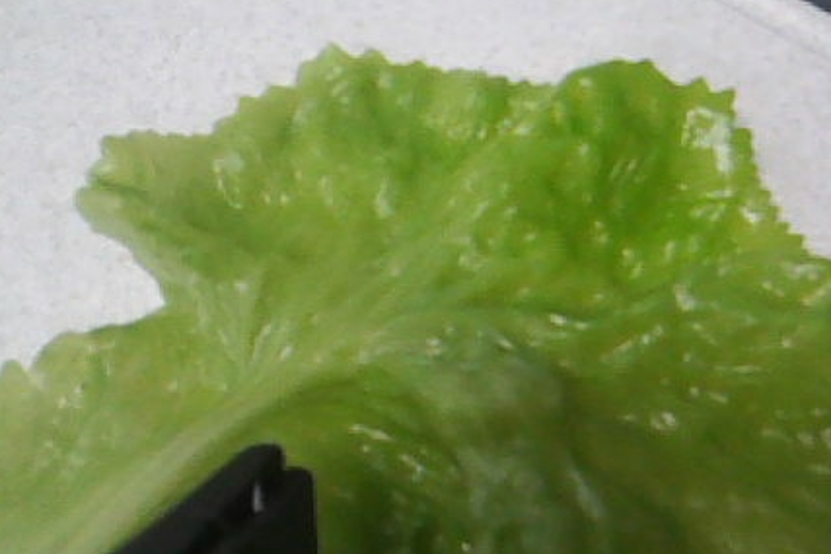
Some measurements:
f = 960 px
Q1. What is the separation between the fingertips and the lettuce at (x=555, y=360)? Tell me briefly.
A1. The gap is 3.0 cm.

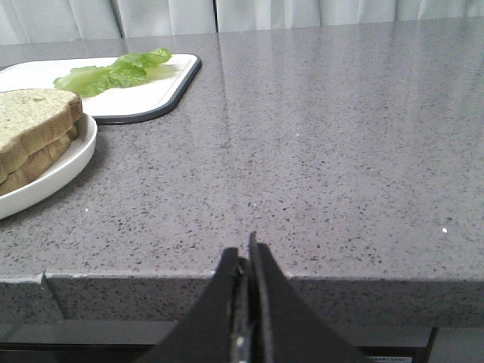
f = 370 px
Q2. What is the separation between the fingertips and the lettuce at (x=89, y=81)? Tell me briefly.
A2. The gap is 39.8 cm.

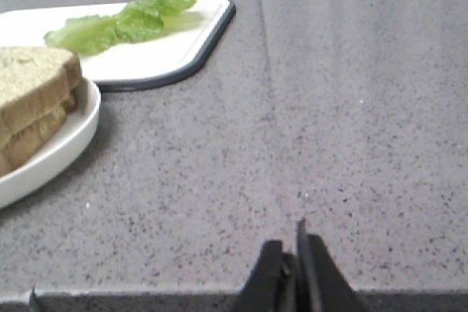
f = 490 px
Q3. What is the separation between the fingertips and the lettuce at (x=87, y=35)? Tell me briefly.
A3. The gap is 39.8 cm.

